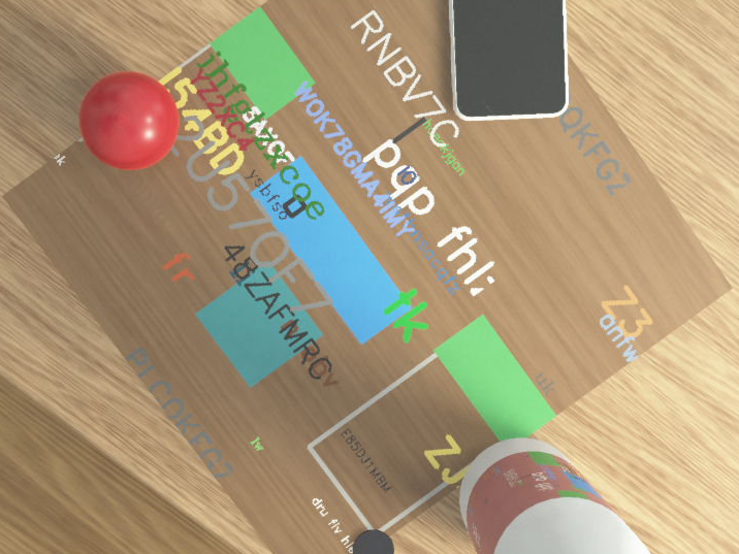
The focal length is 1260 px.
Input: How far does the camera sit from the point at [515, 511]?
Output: 0.637 m
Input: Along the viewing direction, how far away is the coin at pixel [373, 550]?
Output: 0.778 m
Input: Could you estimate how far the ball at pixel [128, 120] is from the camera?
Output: 0.700 m
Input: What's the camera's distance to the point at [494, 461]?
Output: 0.740 m
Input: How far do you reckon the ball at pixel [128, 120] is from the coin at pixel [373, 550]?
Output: 0.299 m
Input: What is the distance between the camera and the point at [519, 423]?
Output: 0.778 m
